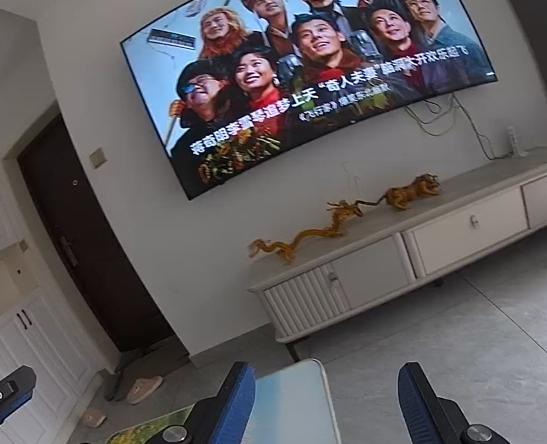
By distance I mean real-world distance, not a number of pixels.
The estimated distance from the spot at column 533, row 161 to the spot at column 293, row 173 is 3.8 feet.
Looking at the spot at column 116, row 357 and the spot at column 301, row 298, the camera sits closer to the spot at column 301, row 298.
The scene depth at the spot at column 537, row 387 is 2.1 feet.
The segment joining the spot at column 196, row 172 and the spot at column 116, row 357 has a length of 6.1 feet.
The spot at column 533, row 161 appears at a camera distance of 4.0 feet.
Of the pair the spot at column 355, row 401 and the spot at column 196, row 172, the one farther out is the spot at column 196, row 172.
